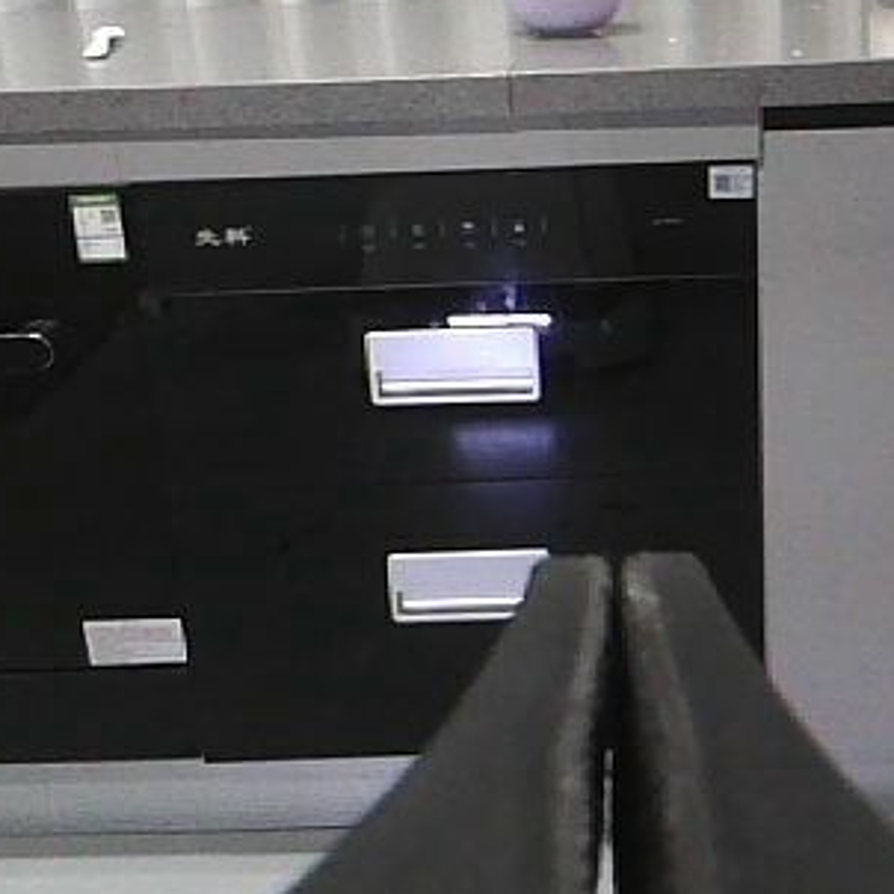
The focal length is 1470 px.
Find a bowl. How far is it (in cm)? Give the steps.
Pixel: (552, 1)
Edges: (507, 2), (620, 2)
Apparent size = 620 - 507 = 113 px
Real size ≈ 11.4 cm
Depth = focal length · real size / apparent size = 1470 · 11.4 / 113 = 148.3 cm
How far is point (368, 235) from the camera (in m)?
1.358
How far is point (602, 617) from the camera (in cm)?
10.3
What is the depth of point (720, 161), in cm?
132.7
